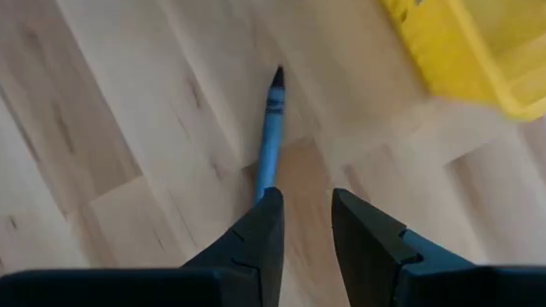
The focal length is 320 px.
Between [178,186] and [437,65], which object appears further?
[178,186]

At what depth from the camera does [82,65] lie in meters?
0.156

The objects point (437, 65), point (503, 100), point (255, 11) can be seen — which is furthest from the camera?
point (255, 11)

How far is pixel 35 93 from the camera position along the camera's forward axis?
0.512 feet

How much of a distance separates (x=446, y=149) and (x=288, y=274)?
0.331ft

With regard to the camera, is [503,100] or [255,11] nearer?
[503,100]

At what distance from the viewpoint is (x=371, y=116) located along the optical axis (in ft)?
0.514

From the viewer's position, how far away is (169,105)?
0.156 meters

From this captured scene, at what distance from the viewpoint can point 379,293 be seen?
0.068 metres

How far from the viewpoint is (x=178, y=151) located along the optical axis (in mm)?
157

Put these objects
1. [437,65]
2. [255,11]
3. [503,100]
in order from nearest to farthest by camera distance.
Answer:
1. [503,100]
2. [437,65]
3. [255,11]

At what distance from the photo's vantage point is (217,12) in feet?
0.510

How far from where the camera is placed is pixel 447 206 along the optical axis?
6.22 inches

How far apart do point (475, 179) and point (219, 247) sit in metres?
0.146

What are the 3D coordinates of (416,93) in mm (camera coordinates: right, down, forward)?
(72, -30, 157)

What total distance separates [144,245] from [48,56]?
10.3cm

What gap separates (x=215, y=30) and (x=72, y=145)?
89 mm

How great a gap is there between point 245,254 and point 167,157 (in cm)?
10.6

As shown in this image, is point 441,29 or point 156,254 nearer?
point 441,29

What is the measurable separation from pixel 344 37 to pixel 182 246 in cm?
13.0

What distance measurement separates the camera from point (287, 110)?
15.7 centimetres

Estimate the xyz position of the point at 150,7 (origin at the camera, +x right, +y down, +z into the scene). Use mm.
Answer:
(-60, -72, 155)

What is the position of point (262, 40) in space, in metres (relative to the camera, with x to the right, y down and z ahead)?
(-0.005, -0.056, 0.156)
